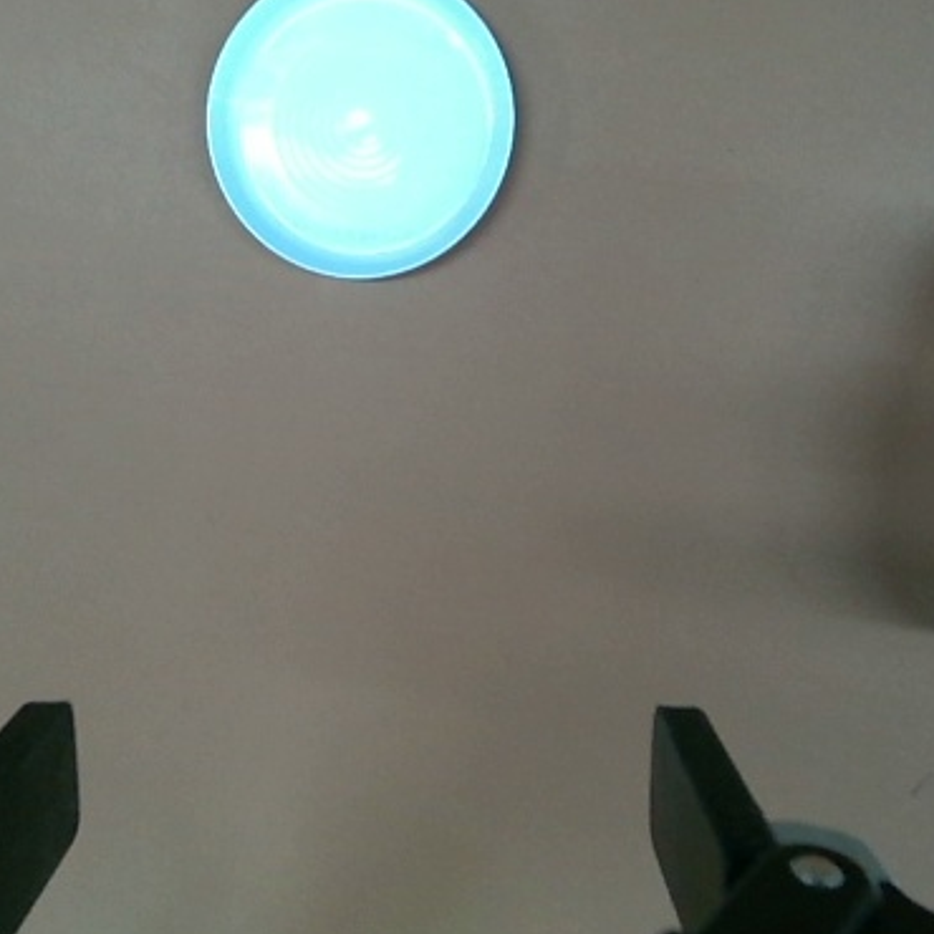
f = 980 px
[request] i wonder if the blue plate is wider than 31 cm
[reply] no
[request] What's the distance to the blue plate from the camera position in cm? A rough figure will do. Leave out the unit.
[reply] 59
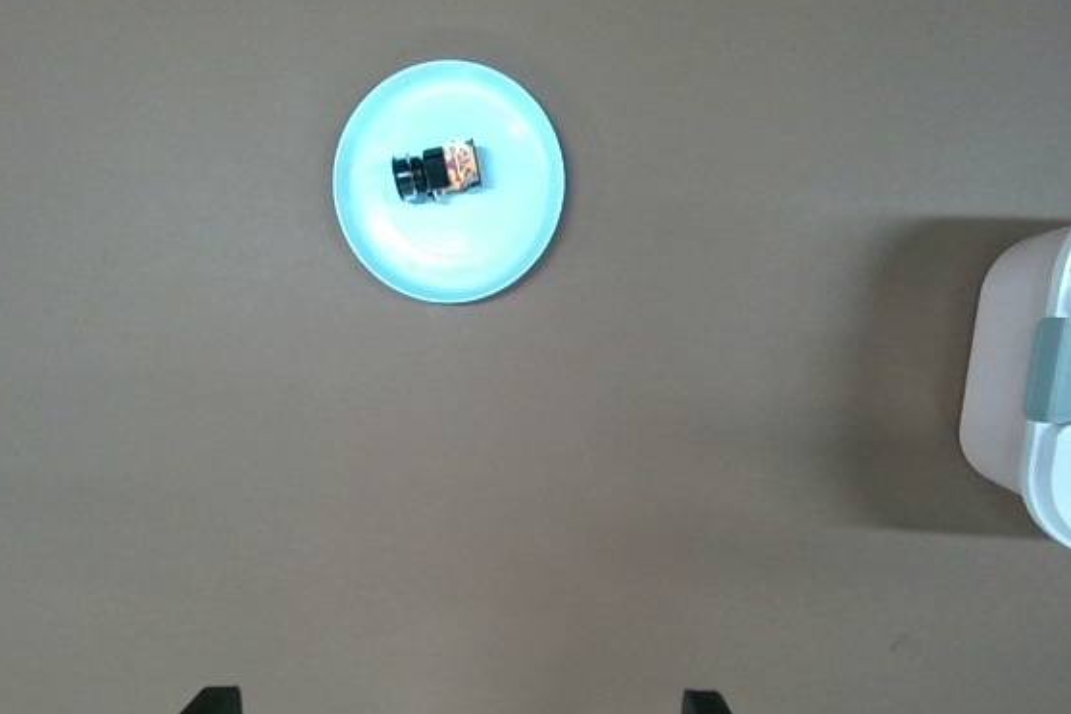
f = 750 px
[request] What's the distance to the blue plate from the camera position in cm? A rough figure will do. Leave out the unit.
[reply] 61
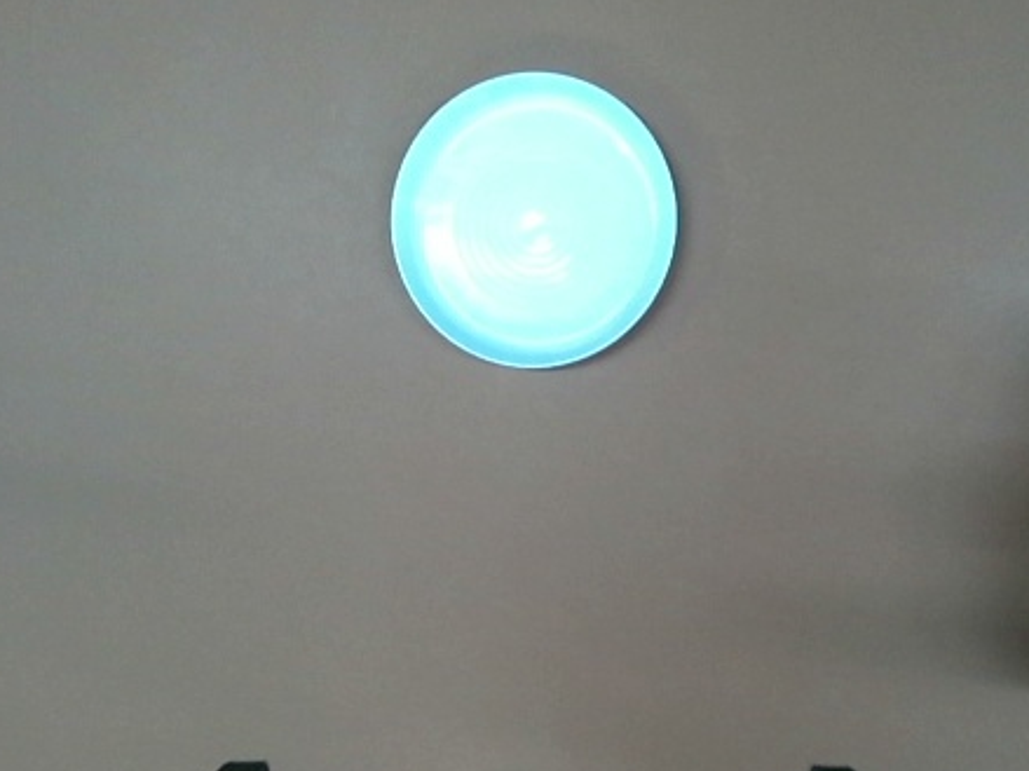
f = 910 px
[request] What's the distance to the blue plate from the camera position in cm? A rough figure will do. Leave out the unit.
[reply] 59
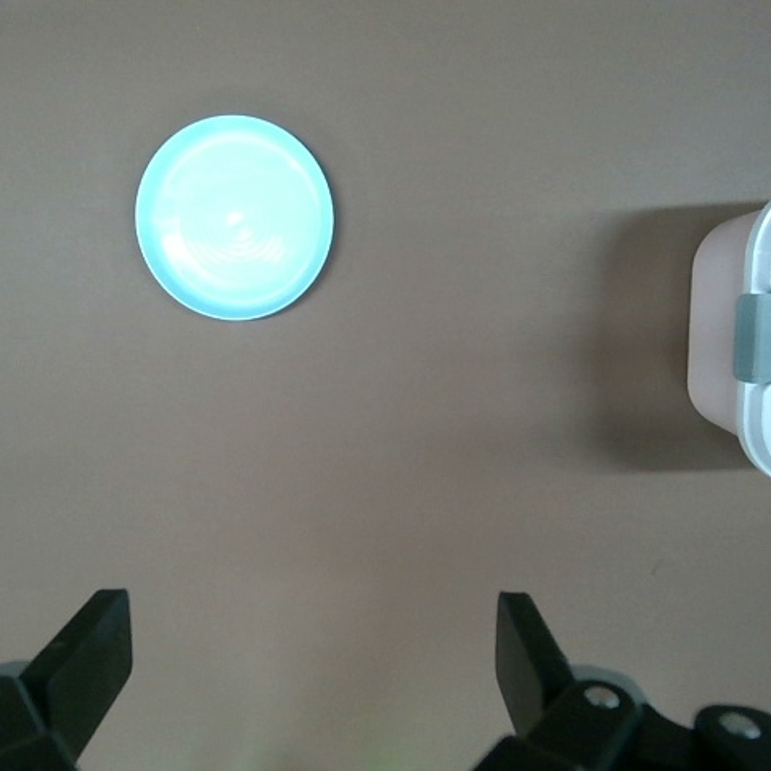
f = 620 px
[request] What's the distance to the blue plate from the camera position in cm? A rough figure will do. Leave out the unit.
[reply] 59
